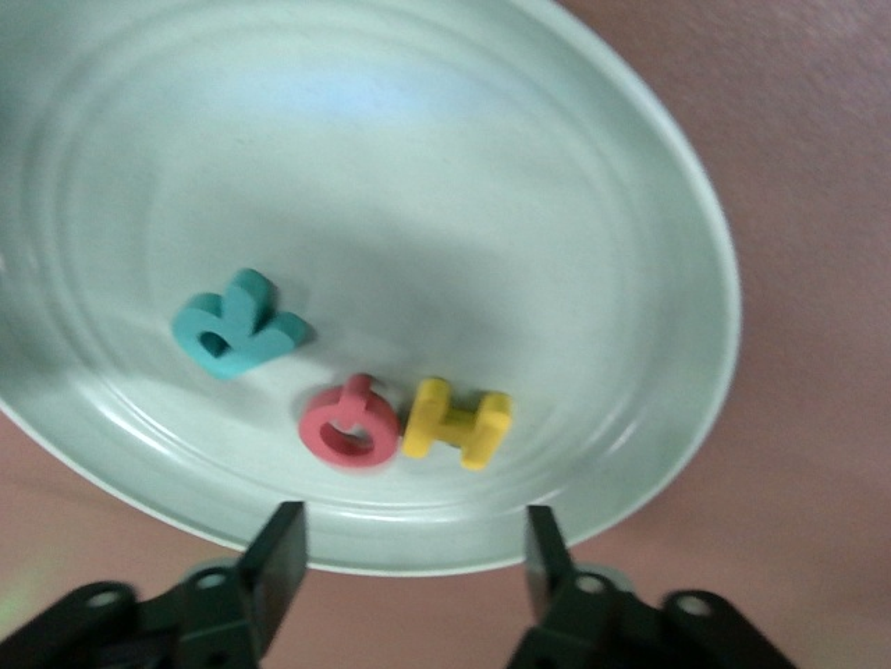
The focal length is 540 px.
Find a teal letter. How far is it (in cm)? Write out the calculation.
Position in the image: (238, 329)
Edges: (206, 293), (265, 360)
Apparent size = √((265 - 206)² + (360 - 293)²) = 89 px
Real size ≈ 2.5 cm
Depth = focal length · real size / apparent size = 540 · 2.5 / 89 = 15.2 cm
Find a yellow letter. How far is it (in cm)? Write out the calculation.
Position in the image: (458, 423)
Edges: (409, 414), (506, 436)
Apparent size = √((506 - 409)² + (436 - 414)²) = 99 px
Real size ≈ 3.1 cm
Depth = focal length · real size / apparent size = 540 · 3.1 / 99 = 16.9 cm
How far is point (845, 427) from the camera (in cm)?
17.2
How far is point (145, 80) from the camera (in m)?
0.114
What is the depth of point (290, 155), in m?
0.124
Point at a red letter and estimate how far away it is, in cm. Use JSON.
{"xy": [348, 424], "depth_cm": 17.3}
